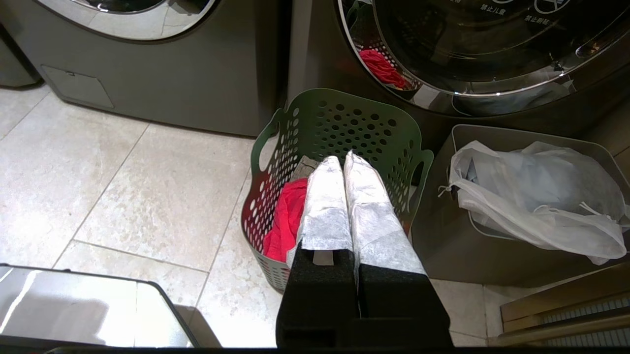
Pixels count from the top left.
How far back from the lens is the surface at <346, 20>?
Approximately 56.8 cm.
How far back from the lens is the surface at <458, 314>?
Approximately 73.9 cm.
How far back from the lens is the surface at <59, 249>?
Approximately 71.5 cm.
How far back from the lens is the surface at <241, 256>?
Approximately 75.4 cm.
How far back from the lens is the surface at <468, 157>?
Approximately 58.5 cm.
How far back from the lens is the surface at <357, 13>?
Approximately 55.2 cm.
